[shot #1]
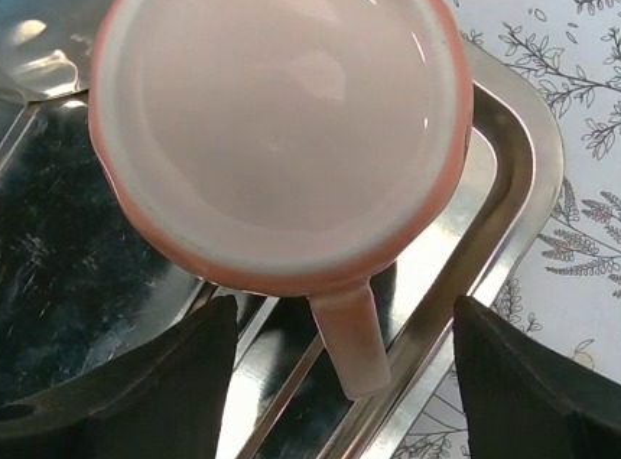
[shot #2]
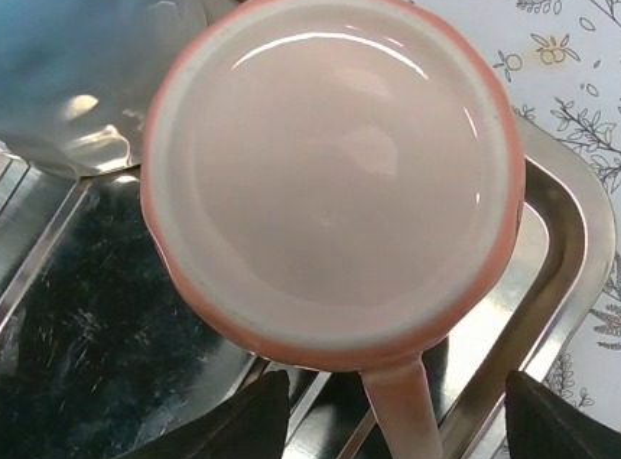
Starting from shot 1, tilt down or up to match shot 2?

Up.

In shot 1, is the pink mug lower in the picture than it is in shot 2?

No.

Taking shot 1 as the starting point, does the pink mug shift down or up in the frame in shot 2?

Down.

